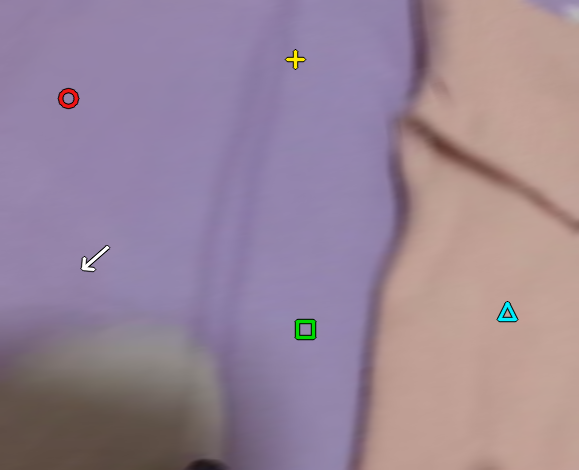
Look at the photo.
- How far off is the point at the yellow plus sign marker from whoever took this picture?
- The distance between the lens and the point at the yellow plus sign marker is 22.1 cm.
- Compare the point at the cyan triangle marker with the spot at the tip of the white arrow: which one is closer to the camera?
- From the camera's viewpoint, the closer of the point at the cyan triangle marker and the spot at the tip of the white arrow is the spot at the tip of the white arrow.
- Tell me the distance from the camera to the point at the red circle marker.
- The distance from the camera to the point at the red circle marker is 17.3 cm.
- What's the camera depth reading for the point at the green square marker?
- Seen from the camera, the point at the green square marker lies at a depth of 15.8 cm.
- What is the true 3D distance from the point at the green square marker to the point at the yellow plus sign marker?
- The Euclidean distance from the point at the green square marker to the point at the yellow plus sign marker measures 11.9 cm.
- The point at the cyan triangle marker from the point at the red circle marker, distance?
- The point at the red circle marker lies at a distance from the point at the cyan triangle marker of about 17.1 cm.
